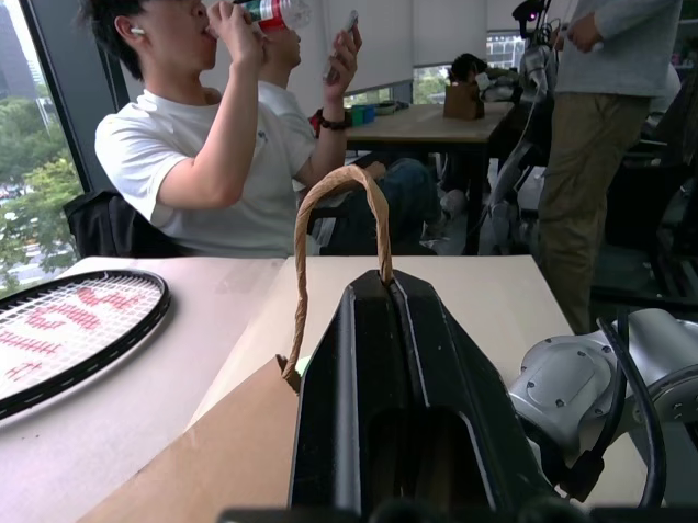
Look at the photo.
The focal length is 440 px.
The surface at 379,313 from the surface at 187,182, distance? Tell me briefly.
~795 millimetres
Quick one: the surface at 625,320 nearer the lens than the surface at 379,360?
no
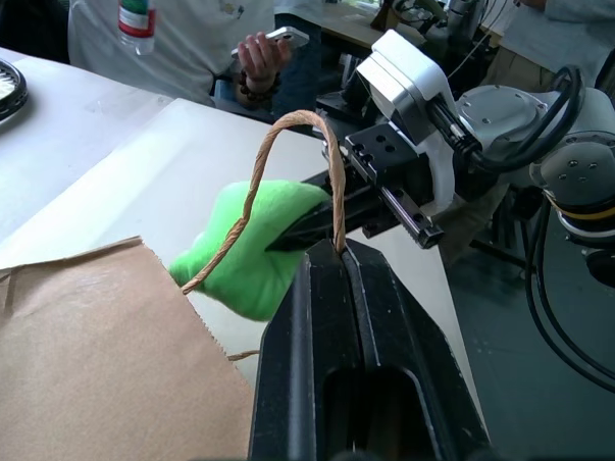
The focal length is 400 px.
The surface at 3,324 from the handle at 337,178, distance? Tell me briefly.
~123 millimetres
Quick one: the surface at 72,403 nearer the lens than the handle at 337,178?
no
